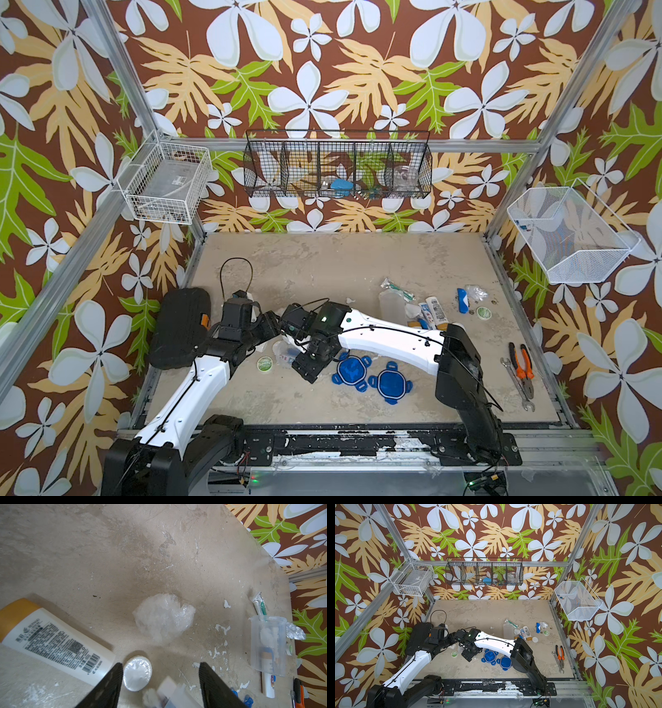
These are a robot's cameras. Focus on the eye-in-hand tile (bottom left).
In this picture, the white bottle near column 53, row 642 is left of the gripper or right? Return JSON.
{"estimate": "left"}

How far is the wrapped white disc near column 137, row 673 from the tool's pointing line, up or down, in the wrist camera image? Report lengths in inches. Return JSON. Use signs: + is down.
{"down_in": 3.3}

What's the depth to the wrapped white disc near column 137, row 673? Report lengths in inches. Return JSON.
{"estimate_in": 7.1}

